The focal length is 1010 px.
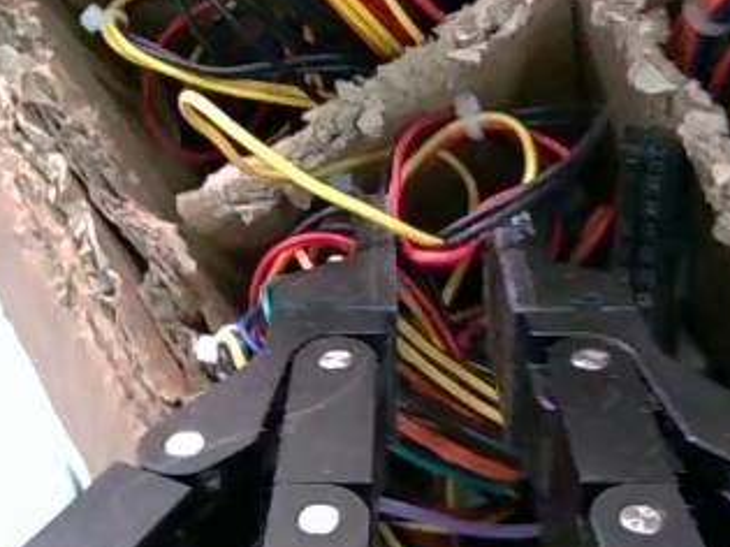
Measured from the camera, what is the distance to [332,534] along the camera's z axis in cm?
8.6

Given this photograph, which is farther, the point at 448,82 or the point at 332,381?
the point at 448,82

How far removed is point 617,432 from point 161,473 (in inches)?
1.74

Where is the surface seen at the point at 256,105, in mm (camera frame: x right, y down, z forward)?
(-22, -34, 204)

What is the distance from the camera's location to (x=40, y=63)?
195mm

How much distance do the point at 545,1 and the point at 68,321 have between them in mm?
102

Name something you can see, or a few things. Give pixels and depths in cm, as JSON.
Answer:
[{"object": "ragged cell walls", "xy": [694, 133], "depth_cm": 18.3}]

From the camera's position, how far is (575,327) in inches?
4.81

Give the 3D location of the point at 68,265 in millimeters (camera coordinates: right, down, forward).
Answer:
(-50, -2, 172)

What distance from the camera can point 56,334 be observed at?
175 millimetres

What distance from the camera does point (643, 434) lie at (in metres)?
0.100

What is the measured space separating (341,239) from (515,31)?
50 mm

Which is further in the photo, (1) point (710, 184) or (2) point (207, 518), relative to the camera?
(1) point (710, 184)

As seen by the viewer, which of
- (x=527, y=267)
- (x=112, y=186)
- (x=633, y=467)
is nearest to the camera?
(x=633, y=467)

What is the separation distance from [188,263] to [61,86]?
0.044 m

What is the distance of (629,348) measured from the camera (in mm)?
117

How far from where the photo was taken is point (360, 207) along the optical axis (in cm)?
17.5

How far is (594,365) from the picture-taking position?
4.43 inches
